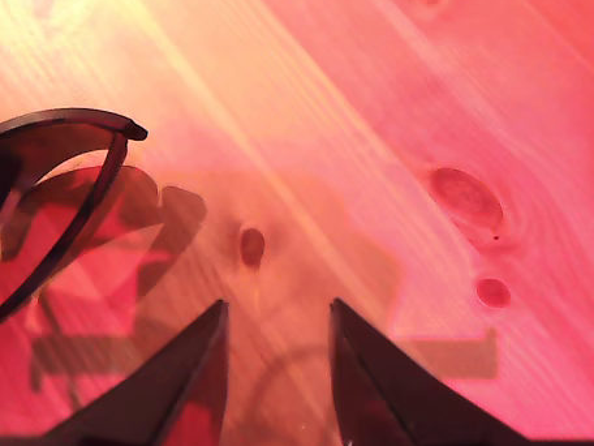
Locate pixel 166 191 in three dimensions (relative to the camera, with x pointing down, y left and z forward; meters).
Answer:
(-0.014, 0.059, 0.262)

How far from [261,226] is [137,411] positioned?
17.5cm

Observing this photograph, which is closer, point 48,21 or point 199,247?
point 199,247

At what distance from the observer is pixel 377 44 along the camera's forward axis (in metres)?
0.272

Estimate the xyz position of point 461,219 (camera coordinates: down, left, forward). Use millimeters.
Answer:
(-2, -70, 257)

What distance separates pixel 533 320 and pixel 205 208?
14.5 cm

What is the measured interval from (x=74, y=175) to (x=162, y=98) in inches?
2.09

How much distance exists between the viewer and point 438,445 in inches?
3.01

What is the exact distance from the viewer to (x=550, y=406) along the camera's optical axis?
0.798 ft

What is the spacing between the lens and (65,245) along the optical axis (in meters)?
0.258

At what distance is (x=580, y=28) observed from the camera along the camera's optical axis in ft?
0.887

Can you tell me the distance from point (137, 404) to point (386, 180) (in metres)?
0.190

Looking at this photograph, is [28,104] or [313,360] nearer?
[313,360]

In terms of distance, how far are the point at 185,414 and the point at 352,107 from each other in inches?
7.78

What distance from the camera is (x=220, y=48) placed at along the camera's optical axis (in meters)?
0.274

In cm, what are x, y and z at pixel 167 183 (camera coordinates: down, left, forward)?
(-1.8, 5.8, 26.3)

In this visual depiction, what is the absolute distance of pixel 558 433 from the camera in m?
0.241

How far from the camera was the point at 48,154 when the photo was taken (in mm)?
239

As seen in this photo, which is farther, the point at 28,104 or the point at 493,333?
the point at 28,104

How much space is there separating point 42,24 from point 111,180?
0.090 metres

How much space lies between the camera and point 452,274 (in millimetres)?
253
